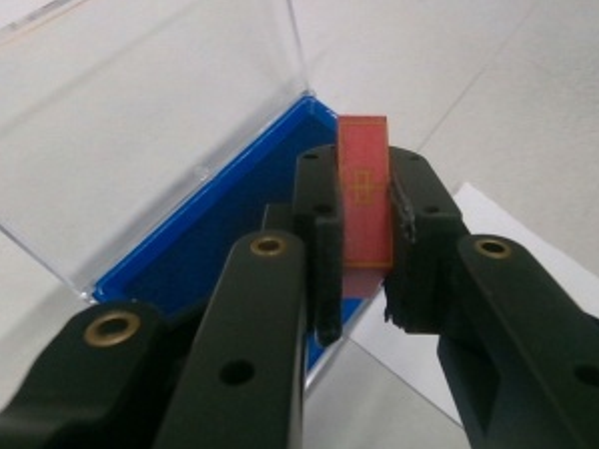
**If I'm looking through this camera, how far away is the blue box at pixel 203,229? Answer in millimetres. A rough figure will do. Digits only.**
182

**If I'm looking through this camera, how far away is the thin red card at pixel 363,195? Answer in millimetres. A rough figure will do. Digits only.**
100

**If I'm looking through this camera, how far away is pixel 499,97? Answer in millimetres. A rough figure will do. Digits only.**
251

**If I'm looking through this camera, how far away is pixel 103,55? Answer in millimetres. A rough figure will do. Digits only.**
234

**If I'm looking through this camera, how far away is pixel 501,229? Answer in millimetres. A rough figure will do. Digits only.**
211

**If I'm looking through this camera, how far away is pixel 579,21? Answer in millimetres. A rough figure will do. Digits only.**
291

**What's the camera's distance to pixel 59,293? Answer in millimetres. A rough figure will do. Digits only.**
181

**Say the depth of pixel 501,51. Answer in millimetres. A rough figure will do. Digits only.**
268

